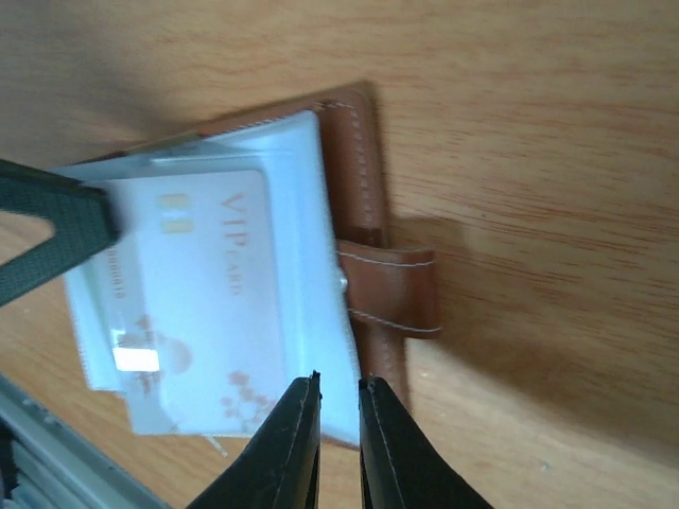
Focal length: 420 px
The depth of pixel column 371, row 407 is 7.5 cm.
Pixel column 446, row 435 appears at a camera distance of 11.4 cm.
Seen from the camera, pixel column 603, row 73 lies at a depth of 7.8 cm.
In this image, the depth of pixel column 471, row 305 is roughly 10.2 cm.
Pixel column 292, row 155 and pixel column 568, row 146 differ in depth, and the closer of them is pixel column 568, row 146.
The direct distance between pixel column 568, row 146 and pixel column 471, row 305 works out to 4.1 cm.
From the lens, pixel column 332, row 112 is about 10.6 cm away.
